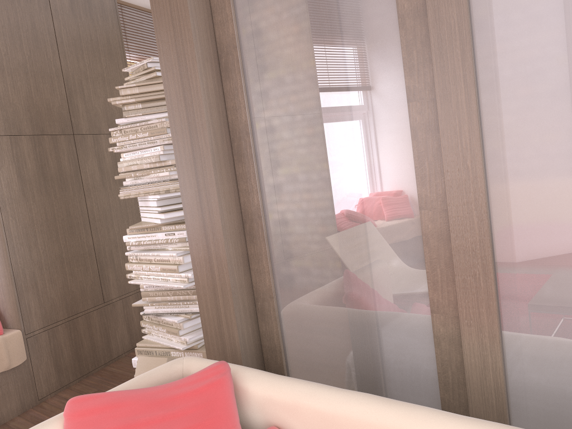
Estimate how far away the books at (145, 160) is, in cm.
306.1
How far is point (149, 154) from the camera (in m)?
3.04
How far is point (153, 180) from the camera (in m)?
3.06
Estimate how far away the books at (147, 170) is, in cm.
305.3
